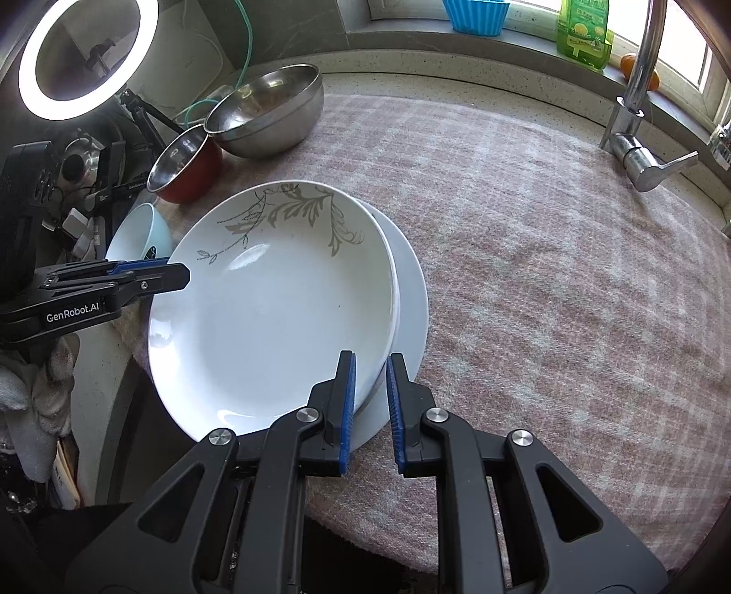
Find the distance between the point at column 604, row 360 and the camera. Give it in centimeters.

It's about 14.3 cm away.

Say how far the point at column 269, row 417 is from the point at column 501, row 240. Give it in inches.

It's about 8.0 in.

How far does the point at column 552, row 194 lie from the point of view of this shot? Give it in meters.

0.201 m or so.

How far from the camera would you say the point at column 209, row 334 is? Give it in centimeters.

About 18.3 cm.

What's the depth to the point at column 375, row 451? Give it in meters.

About 0.158 m from the camera.

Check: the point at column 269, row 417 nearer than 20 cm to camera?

Yes.

